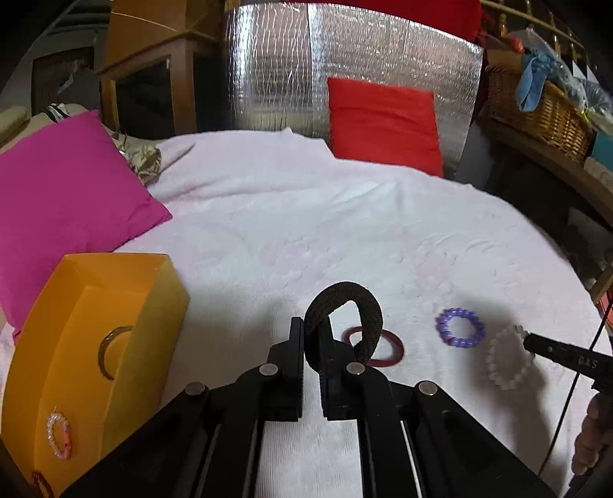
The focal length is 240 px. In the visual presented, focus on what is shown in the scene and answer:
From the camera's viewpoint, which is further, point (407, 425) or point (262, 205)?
point (262, 205)

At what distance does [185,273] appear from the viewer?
0.26 m

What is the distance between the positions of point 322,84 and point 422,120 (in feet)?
1.26

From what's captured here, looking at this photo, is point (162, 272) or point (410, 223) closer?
point (162, 272)

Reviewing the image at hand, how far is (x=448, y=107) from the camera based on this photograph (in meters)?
0.66

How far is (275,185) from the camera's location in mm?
437

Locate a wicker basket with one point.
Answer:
[536,111]

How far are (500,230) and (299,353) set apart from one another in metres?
0.52

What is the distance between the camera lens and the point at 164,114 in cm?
58.3

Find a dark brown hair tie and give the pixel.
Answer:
(364, 307)

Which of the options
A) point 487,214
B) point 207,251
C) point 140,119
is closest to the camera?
point 207,251

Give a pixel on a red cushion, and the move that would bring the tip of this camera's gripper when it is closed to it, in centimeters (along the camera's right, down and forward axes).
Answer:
(383,123), offset (25.1, -48.7, 50.4)

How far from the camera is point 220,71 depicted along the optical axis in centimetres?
64.0

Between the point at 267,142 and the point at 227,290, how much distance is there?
1.269ft

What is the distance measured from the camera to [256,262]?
10.86 inches

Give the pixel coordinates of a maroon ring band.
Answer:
(387,354)

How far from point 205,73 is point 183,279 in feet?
2.63

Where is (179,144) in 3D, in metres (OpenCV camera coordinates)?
(-0.297, -0.278, 0.443)

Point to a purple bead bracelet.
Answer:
(460,328)

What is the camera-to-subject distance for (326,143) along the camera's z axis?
82.9cm

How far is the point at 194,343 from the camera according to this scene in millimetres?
190

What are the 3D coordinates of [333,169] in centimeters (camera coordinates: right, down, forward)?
(5.9, -20.1, 47.9)

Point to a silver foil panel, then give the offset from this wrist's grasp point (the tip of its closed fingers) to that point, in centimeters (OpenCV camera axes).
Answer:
(307, 69), offset (0.5, -74.1, 51.4)
